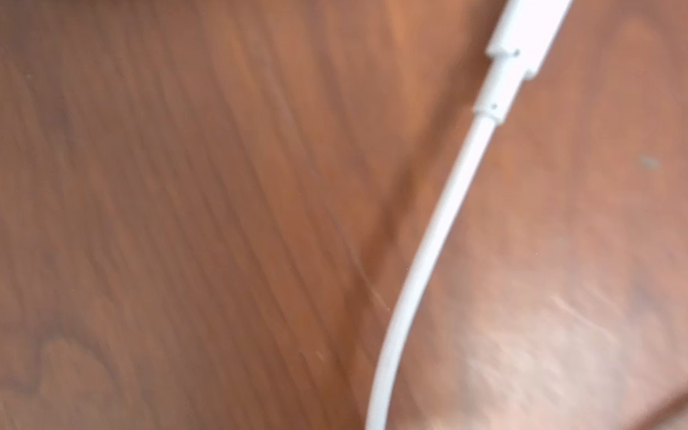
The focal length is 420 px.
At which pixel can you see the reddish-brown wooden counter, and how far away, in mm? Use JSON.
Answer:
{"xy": [43, 260], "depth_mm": 95}

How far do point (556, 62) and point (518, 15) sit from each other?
0.043ft

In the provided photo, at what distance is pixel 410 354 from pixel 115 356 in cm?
6.8

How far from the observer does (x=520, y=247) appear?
8.9 centimetres

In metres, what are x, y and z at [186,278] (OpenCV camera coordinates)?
(-0.034, 0.014, 0.094)

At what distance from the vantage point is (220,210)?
0.091 meters

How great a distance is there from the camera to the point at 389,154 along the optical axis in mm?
87

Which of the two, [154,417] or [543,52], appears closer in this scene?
[543,52]

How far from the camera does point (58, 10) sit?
3.39 inches

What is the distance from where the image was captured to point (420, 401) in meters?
0.096

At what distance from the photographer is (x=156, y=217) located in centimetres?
9.2

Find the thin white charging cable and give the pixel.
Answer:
(432, 234)

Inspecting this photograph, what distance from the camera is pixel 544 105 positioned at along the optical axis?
8.3 centimetres

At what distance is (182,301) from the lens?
0.095 meters

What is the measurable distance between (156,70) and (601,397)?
0.120 metres

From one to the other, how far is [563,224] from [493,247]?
1.5 centimetres

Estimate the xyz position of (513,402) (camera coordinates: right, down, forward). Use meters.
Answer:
(0.041, 0.043, 0.095)

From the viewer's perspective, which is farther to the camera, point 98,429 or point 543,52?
point 98,429
